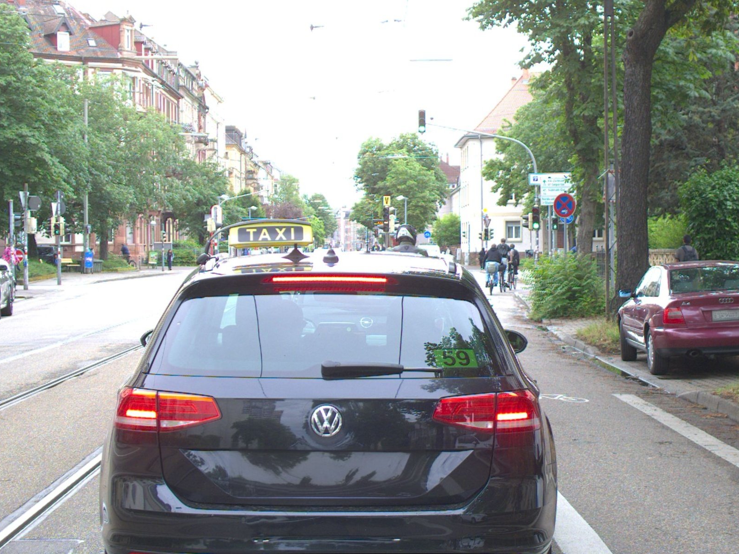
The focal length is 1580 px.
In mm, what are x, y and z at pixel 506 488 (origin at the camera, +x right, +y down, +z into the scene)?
(481, 738, 5542)

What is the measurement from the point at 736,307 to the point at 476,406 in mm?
14349

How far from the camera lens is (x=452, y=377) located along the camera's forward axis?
5580mm

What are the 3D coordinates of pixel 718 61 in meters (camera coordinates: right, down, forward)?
(8.04, -4.94, 36.36)

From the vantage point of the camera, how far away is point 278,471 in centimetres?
553

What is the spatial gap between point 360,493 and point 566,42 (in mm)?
28471

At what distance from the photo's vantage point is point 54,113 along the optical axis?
78097 mm

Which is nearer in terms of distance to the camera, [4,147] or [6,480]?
[6,480]

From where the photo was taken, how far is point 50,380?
59.6 feet

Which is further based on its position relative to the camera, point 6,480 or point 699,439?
point 699,439

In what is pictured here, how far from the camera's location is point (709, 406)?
16.4 m

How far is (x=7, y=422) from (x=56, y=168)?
64.8 metres

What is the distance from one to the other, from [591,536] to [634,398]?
28.2ft

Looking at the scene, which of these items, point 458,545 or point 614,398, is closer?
point 458,545

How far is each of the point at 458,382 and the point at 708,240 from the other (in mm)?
33127

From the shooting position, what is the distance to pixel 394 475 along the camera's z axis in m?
5.57

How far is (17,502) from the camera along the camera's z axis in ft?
31.1

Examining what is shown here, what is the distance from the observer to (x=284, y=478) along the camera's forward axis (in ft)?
18.4

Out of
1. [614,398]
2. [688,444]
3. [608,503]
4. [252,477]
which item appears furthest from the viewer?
[614,398]

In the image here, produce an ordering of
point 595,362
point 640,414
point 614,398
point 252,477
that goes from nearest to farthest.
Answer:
point 252,477
point 640,414
point 614,398
point 595,362

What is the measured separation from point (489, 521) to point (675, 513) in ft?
13.8

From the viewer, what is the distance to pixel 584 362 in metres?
22.1

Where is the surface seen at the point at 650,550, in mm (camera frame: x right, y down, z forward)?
(1454, 1403, 8174)
